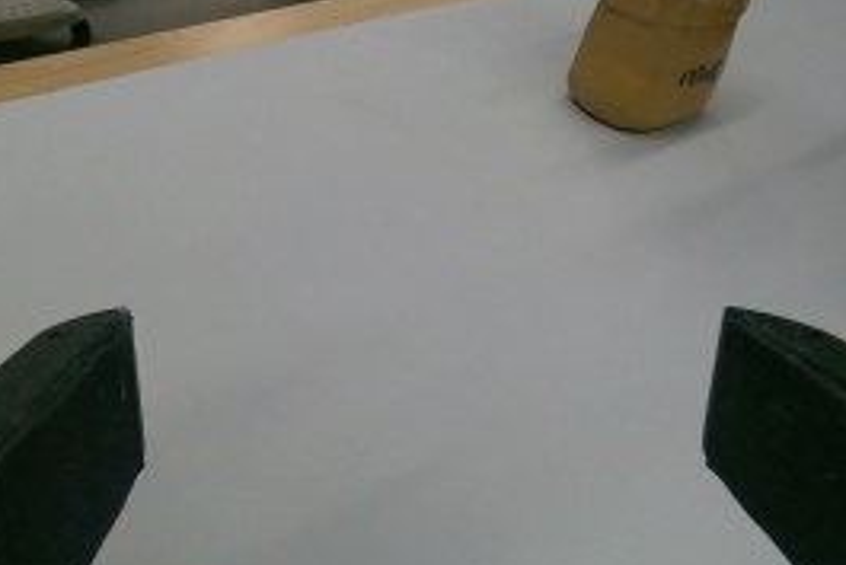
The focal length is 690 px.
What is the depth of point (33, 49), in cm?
176.2
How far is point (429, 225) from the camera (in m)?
0.320
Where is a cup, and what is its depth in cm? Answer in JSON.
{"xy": [649, 59], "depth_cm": 35.6}
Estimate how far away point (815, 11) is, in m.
0.523
